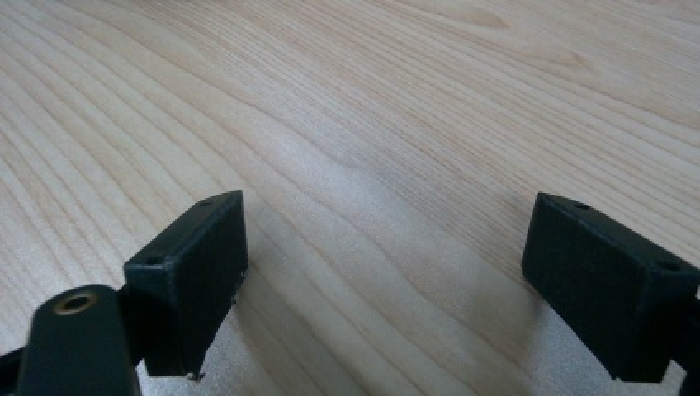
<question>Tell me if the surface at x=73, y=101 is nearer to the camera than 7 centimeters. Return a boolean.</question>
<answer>false</answer>
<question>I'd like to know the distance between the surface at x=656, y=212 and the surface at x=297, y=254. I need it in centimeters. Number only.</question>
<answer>11.0</answer>
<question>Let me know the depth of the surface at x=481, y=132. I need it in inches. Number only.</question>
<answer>4.9</answer>
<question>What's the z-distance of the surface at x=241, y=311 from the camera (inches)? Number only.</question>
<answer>3.8</answer>
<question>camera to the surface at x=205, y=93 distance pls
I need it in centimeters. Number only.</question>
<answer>13.2</answer>
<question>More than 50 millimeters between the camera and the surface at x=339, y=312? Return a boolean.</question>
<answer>true</answer>
